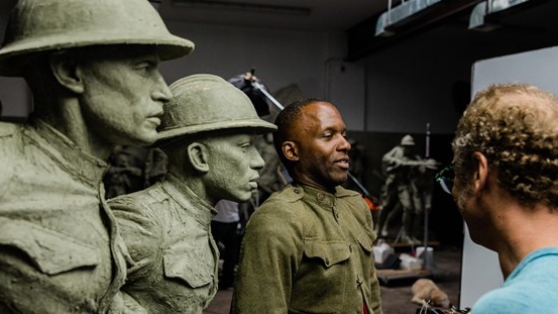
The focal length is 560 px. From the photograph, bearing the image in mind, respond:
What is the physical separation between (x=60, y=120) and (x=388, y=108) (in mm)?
9946

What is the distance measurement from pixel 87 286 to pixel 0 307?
169 mm

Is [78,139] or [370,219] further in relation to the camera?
[370,219]

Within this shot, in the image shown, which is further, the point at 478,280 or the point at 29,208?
the point at 478,280

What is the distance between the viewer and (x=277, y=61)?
9.95 meters

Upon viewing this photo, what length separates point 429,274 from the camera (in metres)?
7.25

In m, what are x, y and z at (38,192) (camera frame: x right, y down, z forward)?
(-0.50, 0.07, 1.18)

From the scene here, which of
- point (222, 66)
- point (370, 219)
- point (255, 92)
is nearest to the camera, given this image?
point (370, 219)

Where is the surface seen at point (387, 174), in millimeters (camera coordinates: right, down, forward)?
(1722, 271, 8827)

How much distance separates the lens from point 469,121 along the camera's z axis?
124cm

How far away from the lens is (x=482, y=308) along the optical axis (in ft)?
3.50

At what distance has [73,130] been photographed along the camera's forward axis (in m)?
1.25

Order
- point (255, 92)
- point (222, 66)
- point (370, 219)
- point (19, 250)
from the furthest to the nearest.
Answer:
point (222, 66), point (255, 92), point (370, 219), point (19, 250)

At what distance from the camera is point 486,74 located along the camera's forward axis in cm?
461

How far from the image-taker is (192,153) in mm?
1771

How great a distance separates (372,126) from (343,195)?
842cm

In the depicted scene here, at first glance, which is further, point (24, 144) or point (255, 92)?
point (255, 92)

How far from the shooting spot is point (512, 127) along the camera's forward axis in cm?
115

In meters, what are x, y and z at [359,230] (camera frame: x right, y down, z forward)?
(0.34, 0.31, 2.32)

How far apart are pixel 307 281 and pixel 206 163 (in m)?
0.61

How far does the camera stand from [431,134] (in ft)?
36.5

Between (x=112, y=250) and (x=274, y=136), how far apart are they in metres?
1.19

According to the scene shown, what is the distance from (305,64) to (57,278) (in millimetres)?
9257
